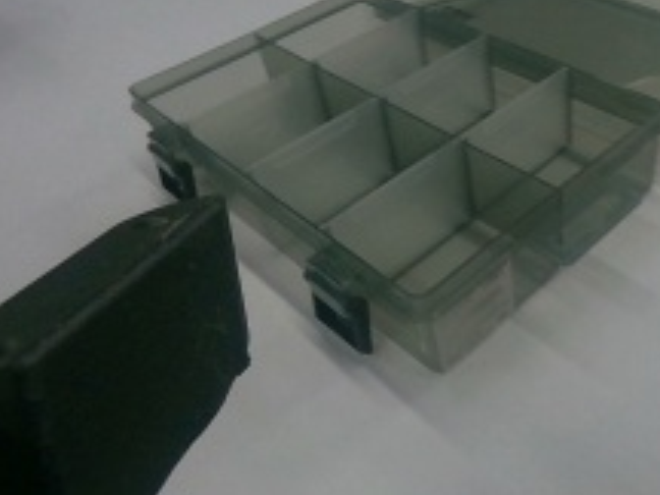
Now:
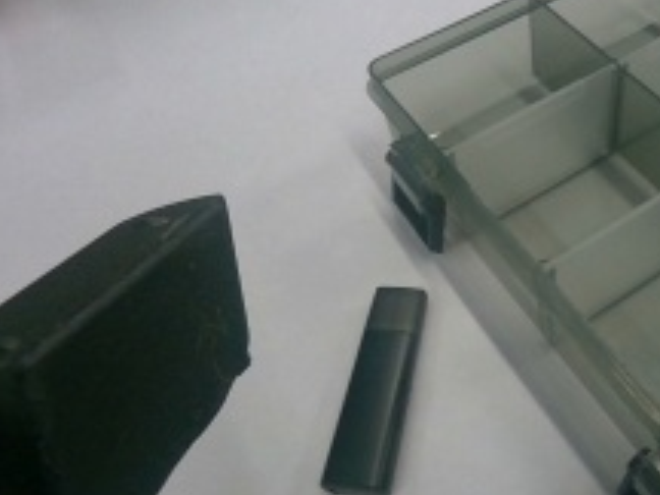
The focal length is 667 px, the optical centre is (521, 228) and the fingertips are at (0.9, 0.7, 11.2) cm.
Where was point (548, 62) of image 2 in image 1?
[282, 82]
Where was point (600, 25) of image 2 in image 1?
[320, 55]
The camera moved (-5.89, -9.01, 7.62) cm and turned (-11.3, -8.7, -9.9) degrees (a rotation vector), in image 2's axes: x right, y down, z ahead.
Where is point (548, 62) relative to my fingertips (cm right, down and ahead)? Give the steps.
Same point in image 1: (282, 82)
Lens distortion: small
Corrected for the turn = (282, 82) rotated by (11.3, 8.7, 9.9) degrees = (419, -87)
Shift in y = -87 − 62 = -149 px
Pixels from centre = -87 − 228 = -315 px
Depth = (focal length × move down − pixels from centre × move ahead) ÷ shift = (667 × (-9.01) − (-315) × 7.62) ÷ (-149) = (-6009.67 − (-2400.3)) ÷ (-149) = -3609.37 ÷ (-149) = 24.2 cm
Right of the camera = (x − centre x) × depth ÷ focal length = (548 − 521) × 24.2 ÷ 667 = 1.0 cm
Down from the camera = (y − centre y) × depth ÷ focal length = (62 − 228) × 24.2 ÷ 667 = -6.0 cm
From the fingertips = (right, down, depth) − fingertips = (1.0, -6.0, 24.2) − (0.9, 0.7, 11.2) = (0.1, -6.7, 13.0) cm
Would closing now pinch that exact spot? no
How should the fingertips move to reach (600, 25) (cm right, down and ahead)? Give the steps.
Same point in image 1: (320, 55)
Lens distortion: small
Corrected for the turn = (320, 55) rotated by (11.3, 8.7, 9.9) degrees = (460, -112)
Shift in x = 460 − 600 = -140 px
Pixels from centre = 460 − 521 = -61 px
Depth = (focal length × move right − pixels from centre × move ahead) ÷ shift = (667 × (-5.89) − (-61) × 7.62) ÷ (-140) = (-3928.63 − (-464.82)) ÷ (-140) = -3463.81 ÷ (-140) = 24.7 cm
Right of the camera = (x − centre x) × depth ÷ focal length = (600 − 521) × 24.7 ÷ 667 = 2.9 cm
Down from the camera = (y − centre y) × depth ÷ focal length = (25 − 228) × 24.7 ÷ 667 = -7.5 cm
From the fingertips = (right, down, depth) − fingertips = (2.9, -7.5, 24.7) − (0.9, 0.7, 11.2) = (2.0, -8.2, 13.5) cm
Would closing now pinch that exact spot? no
